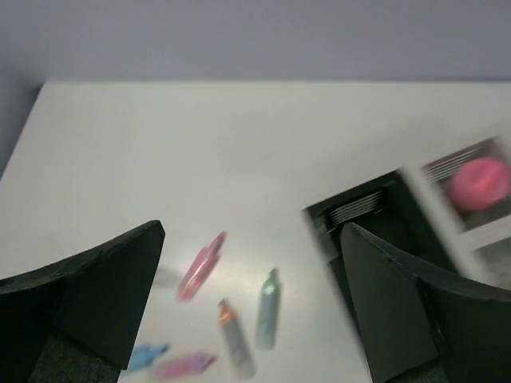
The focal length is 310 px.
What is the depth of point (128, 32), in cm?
47.4
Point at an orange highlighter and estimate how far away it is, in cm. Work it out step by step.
Location: (231, 329)
Edge pixels: (226, 342), (244, 336)
Apparent span = sqrt((244 - 226)^2 + (342 - 336)^2) = 19 px
Actual span ≈ 2.7 cm
Distance from the camera = focal length * actual span / apparent span = 310 * 2.7 / 19 = 44.1 cm
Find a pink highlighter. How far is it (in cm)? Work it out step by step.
Location: (206, 258)
Edge pixels: (180, 300), (224, 231)
Apparent span = sqrt((224 - 180)^2 + (300 - 231)^2) = 82 px
Actual span ≈ 12.0 cm
Distance from the camera = focal length * actual span / apparent span = 310 * 12.0 / 82 = 45.4 cm
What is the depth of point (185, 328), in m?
0.453
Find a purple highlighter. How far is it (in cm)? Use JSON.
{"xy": [194, 363], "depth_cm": 43.4}
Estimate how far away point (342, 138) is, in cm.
48.5
